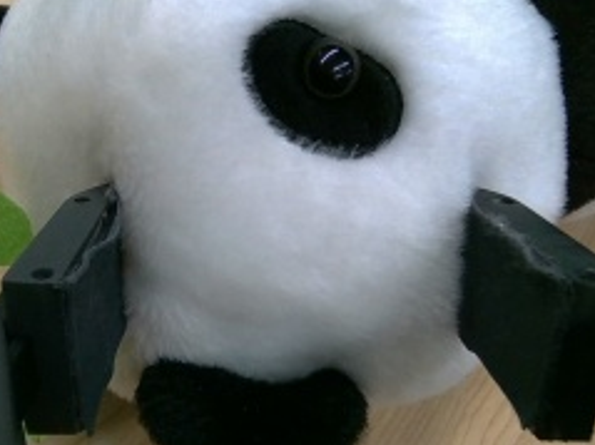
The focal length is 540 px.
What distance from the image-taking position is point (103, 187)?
0.088 metres

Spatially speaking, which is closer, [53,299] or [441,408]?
[53,299]

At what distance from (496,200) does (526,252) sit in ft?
0.053

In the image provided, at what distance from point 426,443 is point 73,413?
0.120 m

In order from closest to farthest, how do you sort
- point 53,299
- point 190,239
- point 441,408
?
point 53,299, point 190,239, point 441,408

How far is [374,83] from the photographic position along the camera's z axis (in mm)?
82

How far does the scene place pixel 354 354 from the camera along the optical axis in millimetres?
88

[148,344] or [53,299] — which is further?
[148,344]

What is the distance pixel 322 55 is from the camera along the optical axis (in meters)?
0.080

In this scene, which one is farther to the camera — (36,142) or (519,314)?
(36,142)

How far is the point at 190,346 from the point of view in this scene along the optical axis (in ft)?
0.280

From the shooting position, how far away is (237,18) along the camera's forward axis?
8.7cm

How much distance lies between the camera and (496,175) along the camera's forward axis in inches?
3.62

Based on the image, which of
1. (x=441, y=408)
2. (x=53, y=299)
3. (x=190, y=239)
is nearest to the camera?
(x=53, y=299)

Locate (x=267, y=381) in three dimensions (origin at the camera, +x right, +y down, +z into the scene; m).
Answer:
(-0.005, 0.025, 0.085)

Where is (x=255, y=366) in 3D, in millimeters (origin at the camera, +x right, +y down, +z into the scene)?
(-7, 23, 85)

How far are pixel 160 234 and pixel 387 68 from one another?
0.141ft

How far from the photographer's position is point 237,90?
8.4 cm

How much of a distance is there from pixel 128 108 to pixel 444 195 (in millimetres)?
53

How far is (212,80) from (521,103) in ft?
0.175

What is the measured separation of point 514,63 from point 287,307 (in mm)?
62

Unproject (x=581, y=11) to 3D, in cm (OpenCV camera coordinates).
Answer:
(5.5, -4.2, 11.3)

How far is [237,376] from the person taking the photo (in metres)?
0.085
